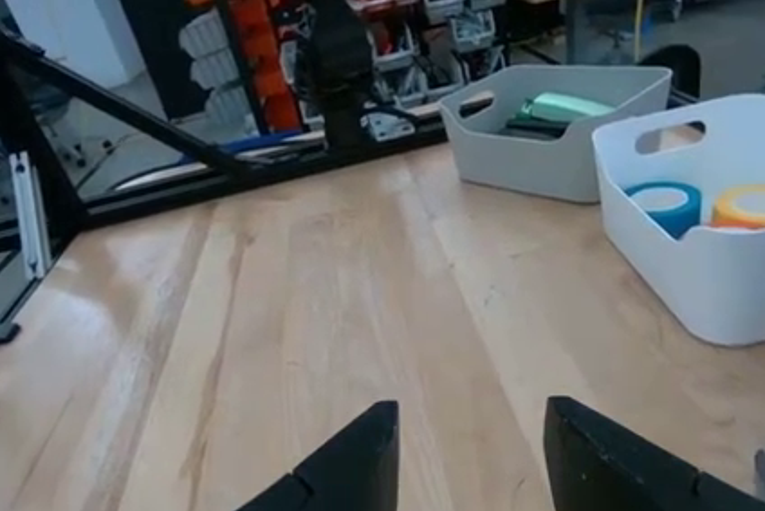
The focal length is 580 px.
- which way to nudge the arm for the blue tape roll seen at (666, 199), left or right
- Should be right.
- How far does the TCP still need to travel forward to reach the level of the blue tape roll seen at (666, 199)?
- Approximately 13.8 in.
